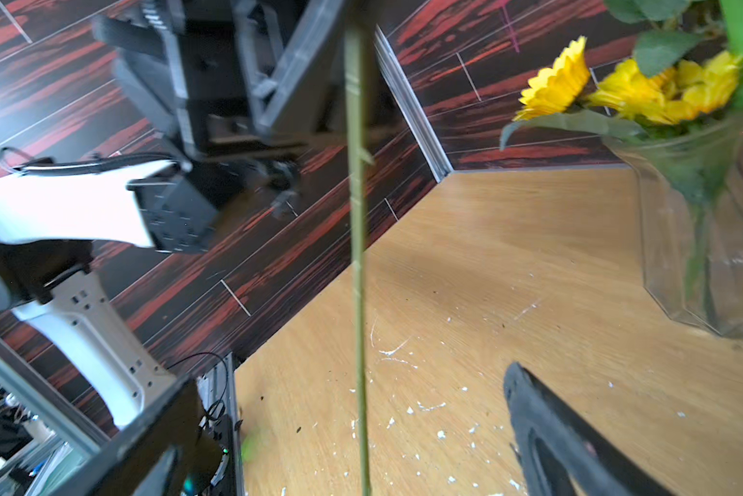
Carrying the vase @ (722, 232) to the long green leaf @ (583, 121) means a horizontal move to the left in the frame.
the on-screen vertical direction for getting the vase @ (722, 232) to the long green leaf @ (583, 121) is up
